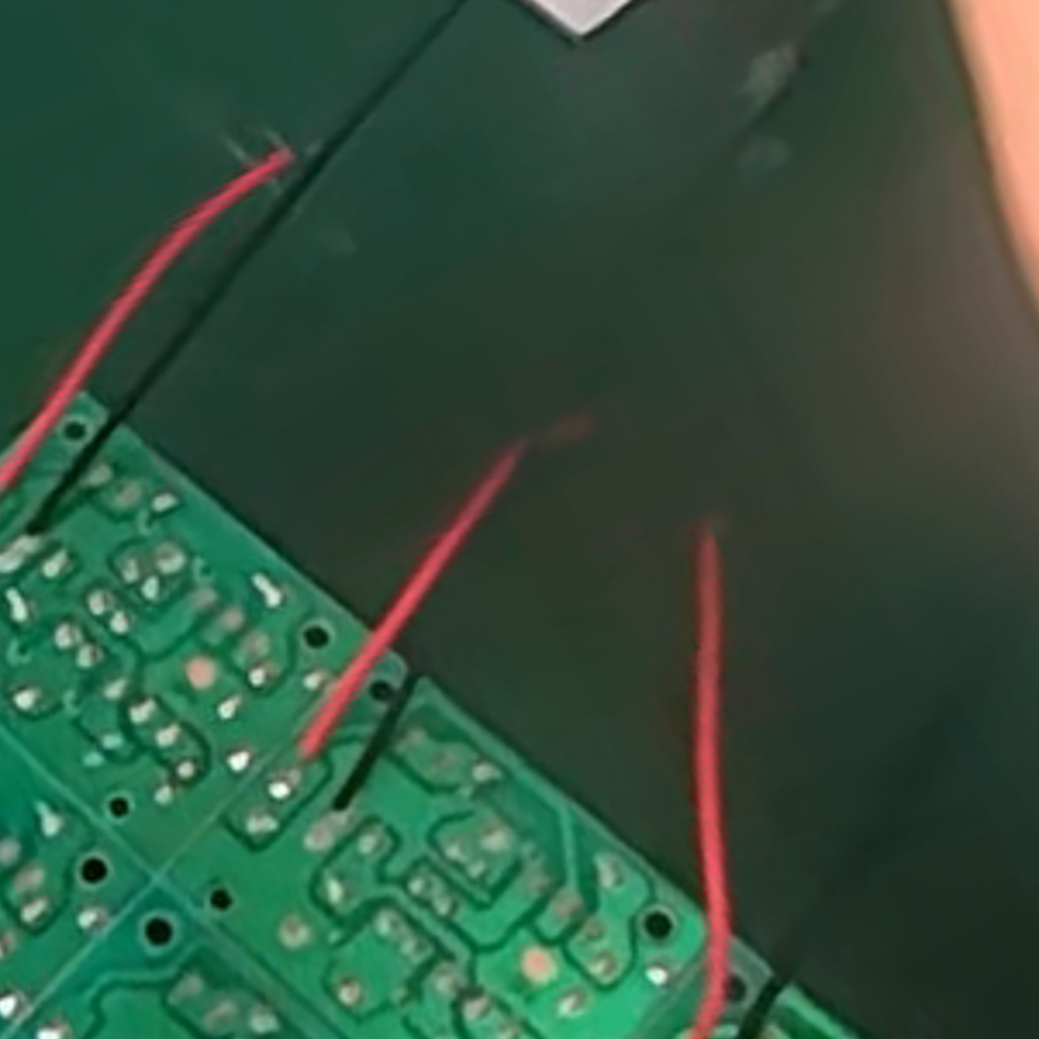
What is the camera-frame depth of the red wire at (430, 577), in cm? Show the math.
Opposite edges: (579, 414), (298, 756)
Actual size across the line of sight: about 3.5 cm
Size in pixels = sqrt((579 - 298)^2 + (756 - 414)^2) = 443 px
Focal length: about 2250 px
Distance = focal length * actual size / size in pixels = 2250 * 3.5 / 443 = 17.8 cm
